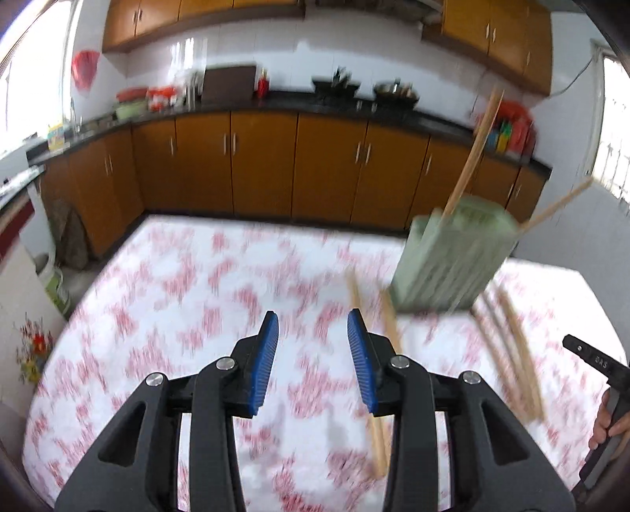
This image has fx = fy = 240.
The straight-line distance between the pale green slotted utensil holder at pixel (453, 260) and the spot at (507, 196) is 1726 mm.
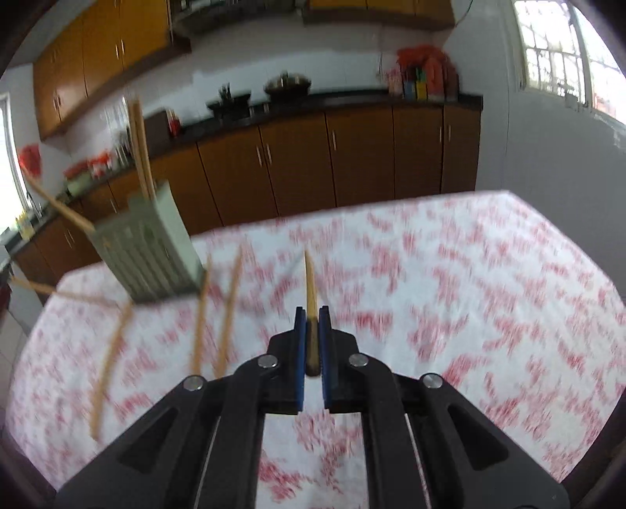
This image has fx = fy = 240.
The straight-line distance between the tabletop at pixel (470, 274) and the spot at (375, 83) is 1912 mm.
